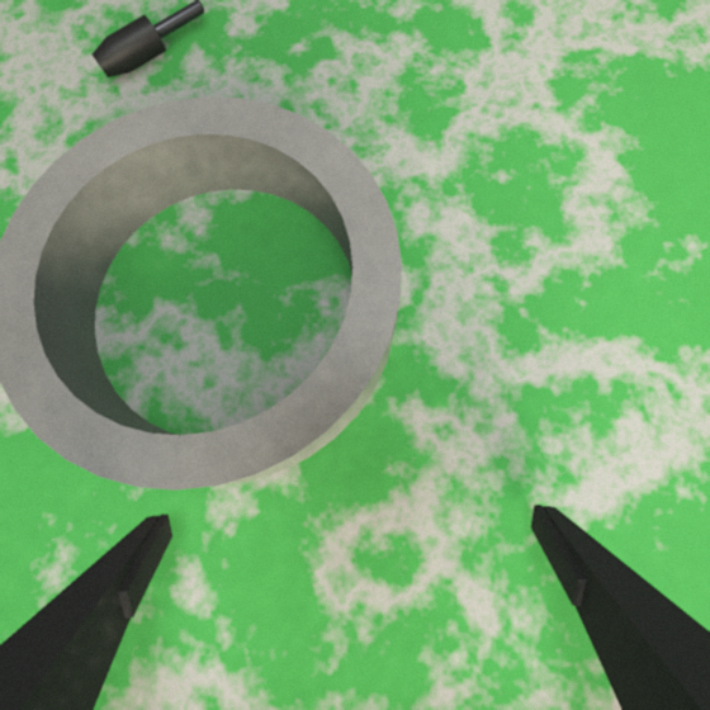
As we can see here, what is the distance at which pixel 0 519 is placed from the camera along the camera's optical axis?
4.65 inches

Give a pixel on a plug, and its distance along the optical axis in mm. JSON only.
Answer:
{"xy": [141, 41], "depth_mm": 142}

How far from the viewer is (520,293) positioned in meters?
0.127

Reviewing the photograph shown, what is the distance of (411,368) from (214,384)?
54 mm

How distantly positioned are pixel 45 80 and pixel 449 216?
0.143m

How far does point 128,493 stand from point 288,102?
12.7 centimetres

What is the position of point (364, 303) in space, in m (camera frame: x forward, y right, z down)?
(0.102, 0.002, -0.012)

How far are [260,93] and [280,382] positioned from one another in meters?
0.096

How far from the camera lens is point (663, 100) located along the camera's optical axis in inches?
5.49

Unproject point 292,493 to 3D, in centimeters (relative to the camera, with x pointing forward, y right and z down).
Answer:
(11.7, -1.6, 3.6)

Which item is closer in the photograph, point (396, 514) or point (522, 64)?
point (396, 514)

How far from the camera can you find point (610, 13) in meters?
0.148

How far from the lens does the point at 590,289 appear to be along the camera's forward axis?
0.414 ft

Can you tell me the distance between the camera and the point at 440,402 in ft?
0.395

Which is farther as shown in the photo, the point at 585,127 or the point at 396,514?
the point at 585,127

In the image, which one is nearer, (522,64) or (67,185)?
(67,185)

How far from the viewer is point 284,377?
12.4cm

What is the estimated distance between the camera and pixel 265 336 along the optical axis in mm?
127
